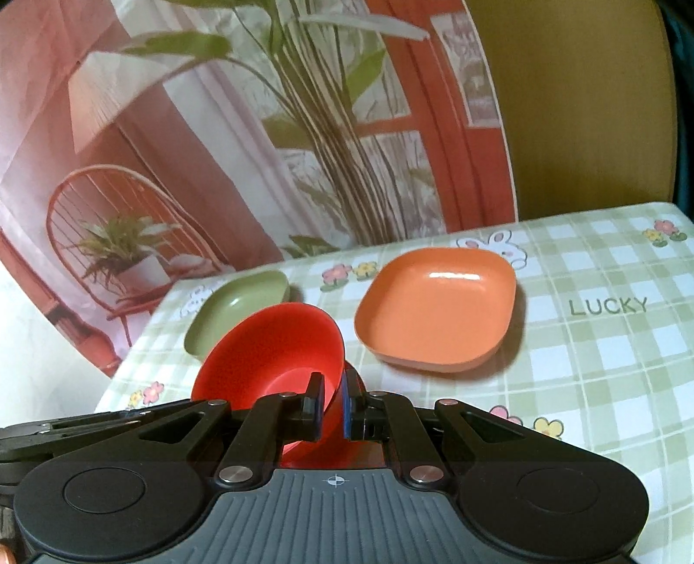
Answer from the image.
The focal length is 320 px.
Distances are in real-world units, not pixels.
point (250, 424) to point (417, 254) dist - 30.7 cm
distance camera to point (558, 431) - 18.5 cm
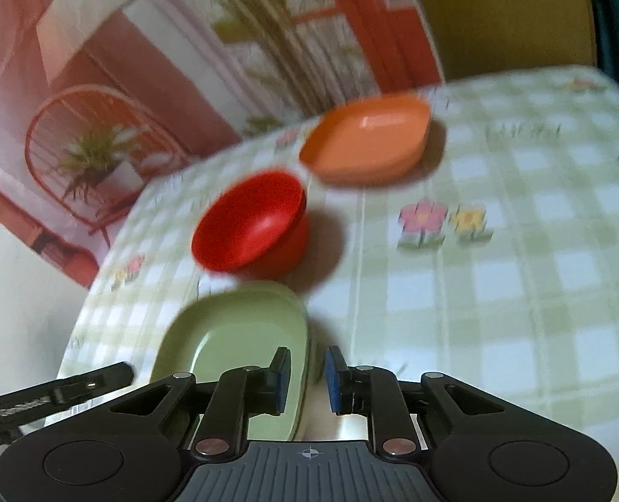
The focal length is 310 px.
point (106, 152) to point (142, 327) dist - 46.8 cm
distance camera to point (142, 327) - 34.7 cm
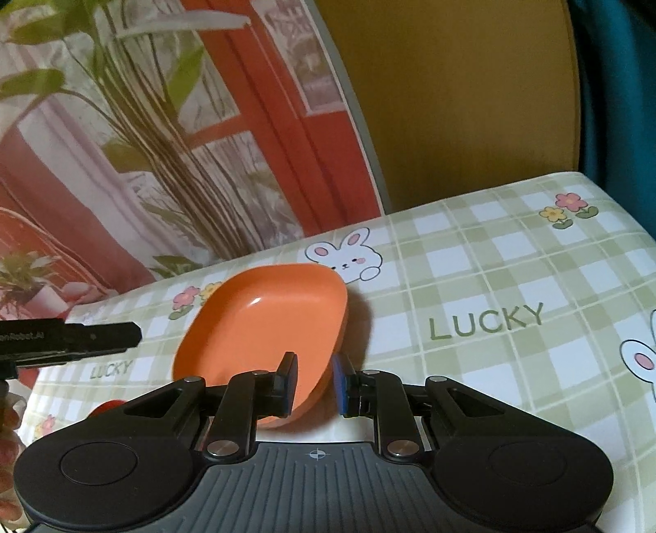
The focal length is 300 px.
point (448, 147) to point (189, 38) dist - 31.5 cm
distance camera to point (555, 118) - 24.8 cm
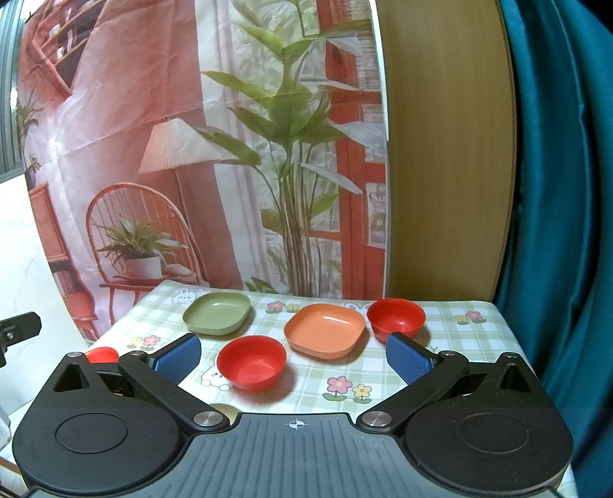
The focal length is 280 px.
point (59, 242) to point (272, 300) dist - 82.9 cm
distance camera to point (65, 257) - 82.4 cm
